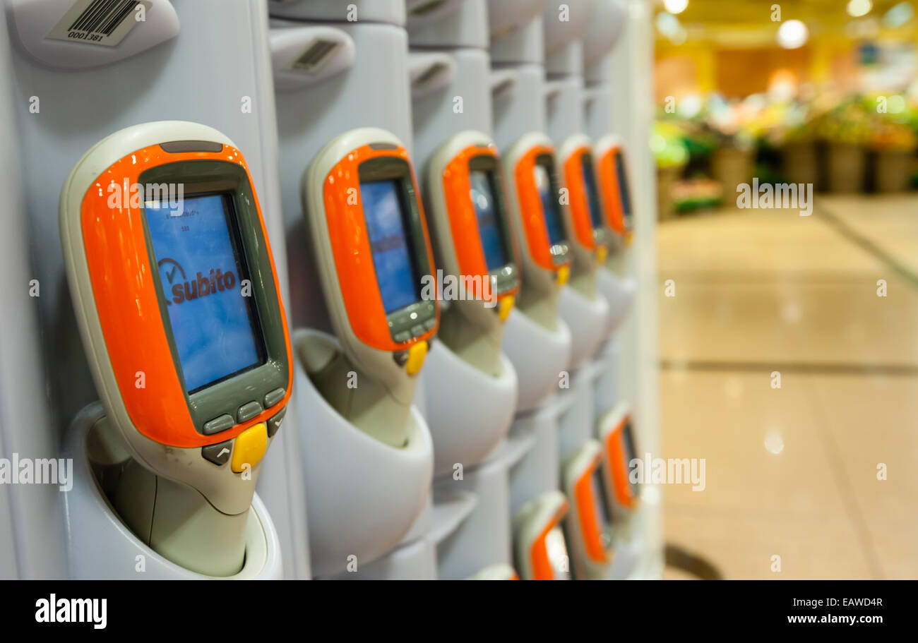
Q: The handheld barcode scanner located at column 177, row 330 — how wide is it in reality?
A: 6.2 centimeters
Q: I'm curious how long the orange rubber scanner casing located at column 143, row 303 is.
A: 8.4 centimeters
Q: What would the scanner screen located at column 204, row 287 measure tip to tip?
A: 5.9 centimeters
